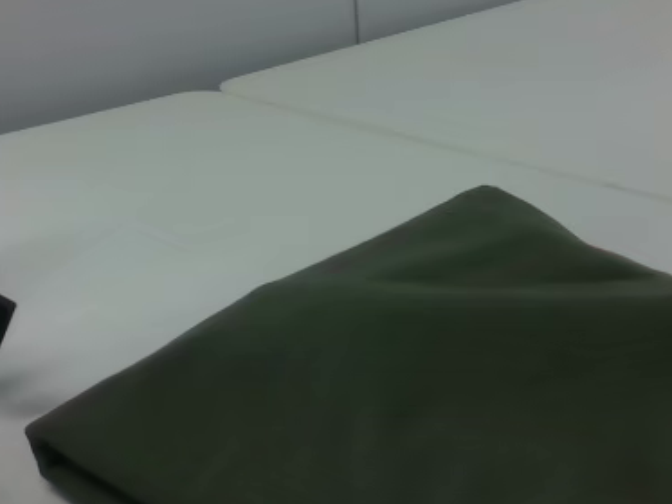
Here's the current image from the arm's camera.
<question>Of point (310, 440) and point (256, 74), is the latter farther from the camera? Return a boolean.</question>
<answer>True</answer>
<question>For this photo, is point (47, 405) or point (348, 195) closer to the camera?</question>
<answer>point (47, 405)</answer>
<question>What is the depth value of point (143, 175) in inches?</question>
<answer>27.3</answer>
<question>depth from camera for point (609, 485)
I need it in inches.</question>
<answer>13.3</answer>
<question>Tell me how far into the scene point (179, 139) sits, measured from the camera. I need it in inches.</question>
<answer>30.1</answer>
<question>What's the straight distance from point (310, 440) over to point (348, 195) in inches?</question>
<answer>10.3</answer>
